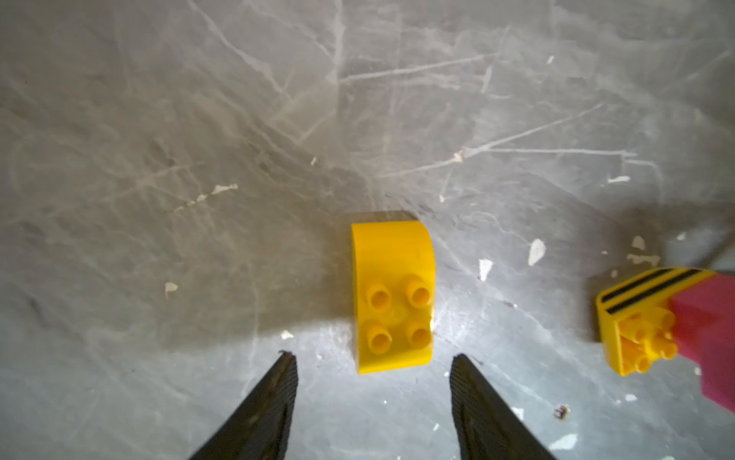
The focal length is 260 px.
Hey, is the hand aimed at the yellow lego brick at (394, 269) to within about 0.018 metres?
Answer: no
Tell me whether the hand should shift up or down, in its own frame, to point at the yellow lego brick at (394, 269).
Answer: up
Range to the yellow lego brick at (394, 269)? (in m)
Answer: 0.101 metres
